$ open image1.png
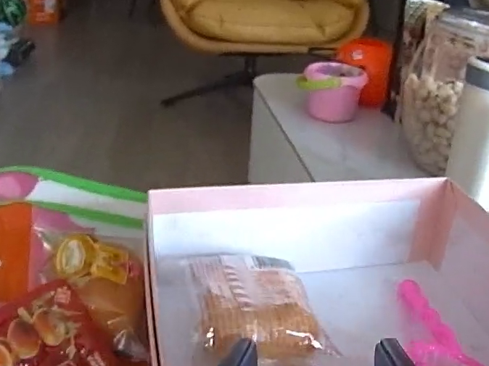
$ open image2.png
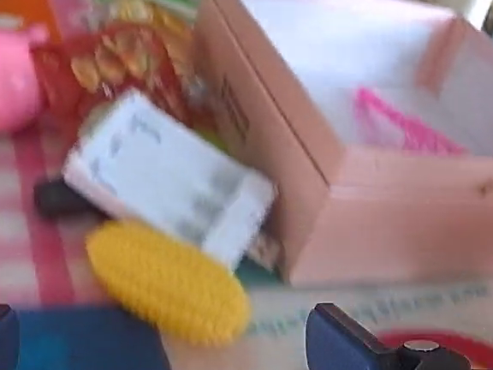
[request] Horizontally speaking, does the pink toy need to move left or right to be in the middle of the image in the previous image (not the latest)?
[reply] left
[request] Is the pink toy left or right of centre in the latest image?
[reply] left
